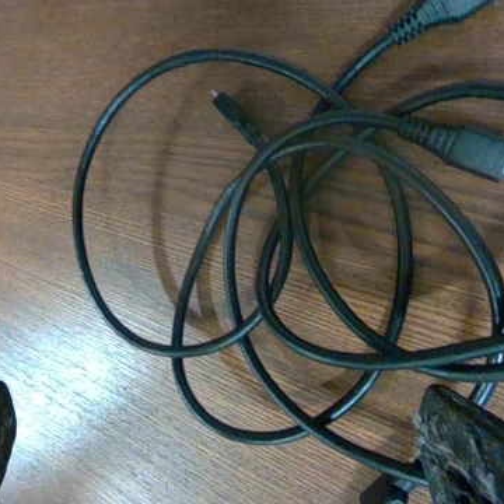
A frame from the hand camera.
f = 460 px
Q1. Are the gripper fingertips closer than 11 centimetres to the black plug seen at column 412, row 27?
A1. No

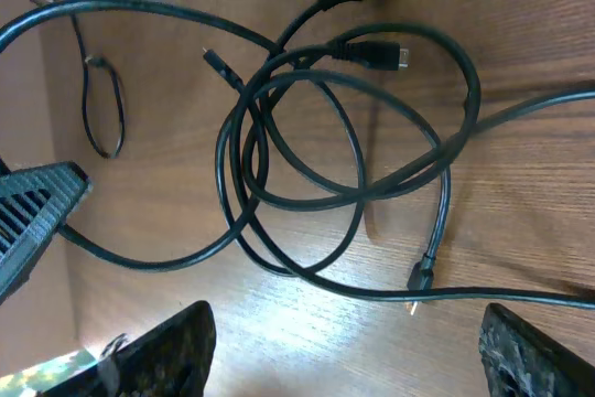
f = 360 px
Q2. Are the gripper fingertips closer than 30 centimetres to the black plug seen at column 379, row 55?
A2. Yes

